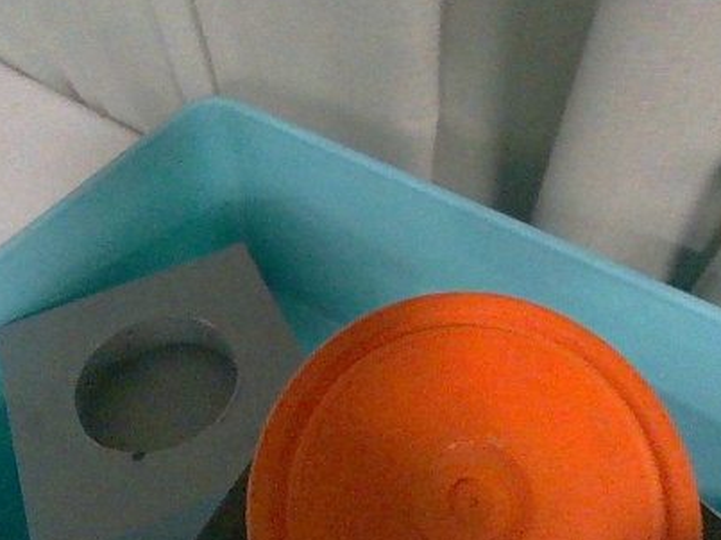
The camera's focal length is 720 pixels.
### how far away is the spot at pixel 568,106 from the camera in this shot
22.1cm.

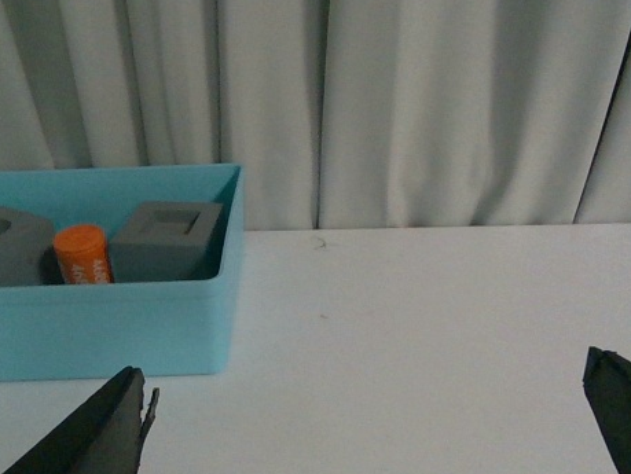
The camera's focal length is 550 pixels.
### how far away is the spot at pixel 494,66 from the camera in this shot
61.4cm.

